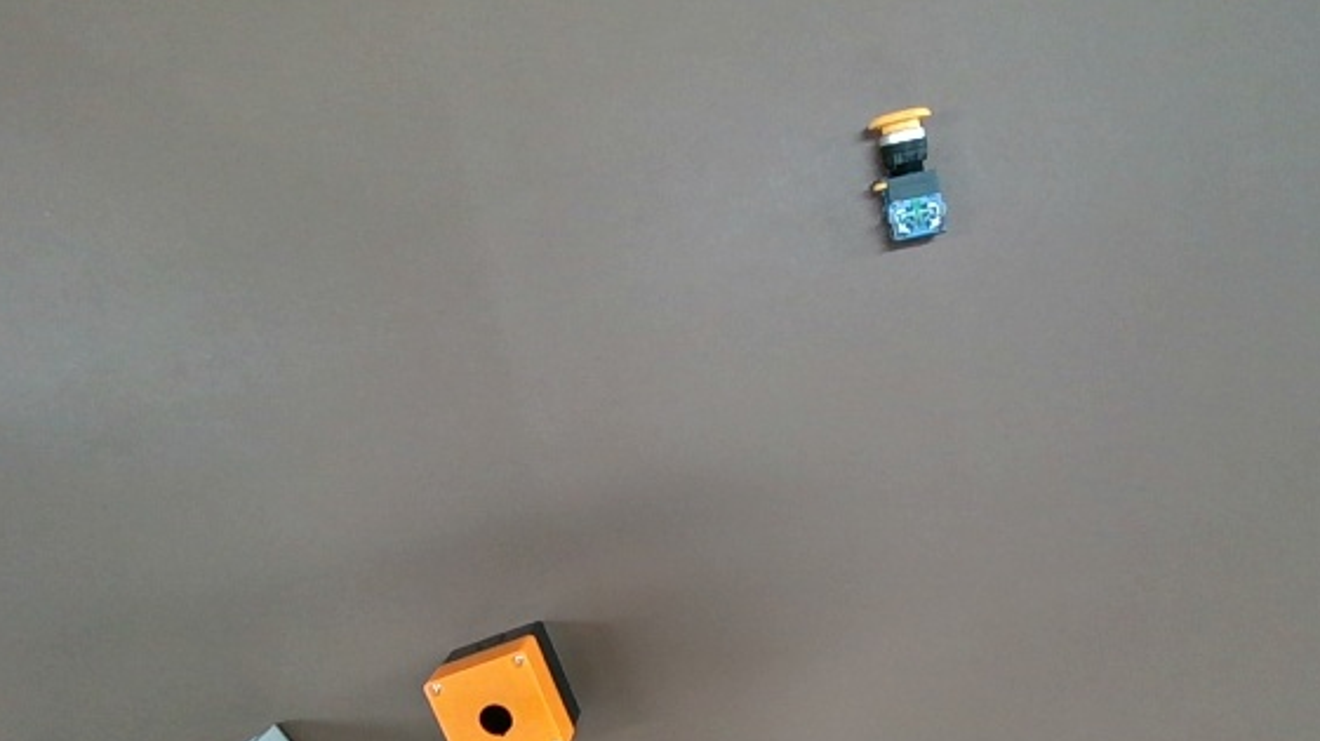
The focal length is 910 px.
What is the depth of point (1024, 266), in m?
0.60
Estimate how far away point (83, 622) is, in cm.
64.3
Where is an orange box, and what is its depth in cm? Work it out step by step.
Location: (504, 706)
Endpoints: (443, 731), (565, 680)
Size in the image = √((565 - 443)² + (731 - 680)²) = 132 px
Actual size ≈ 8.5 cm
Distance = focal length × actual size / size in the image = 910 × 8.5 / 132 = 58.6 cm
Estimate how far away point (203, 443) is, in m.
0.62
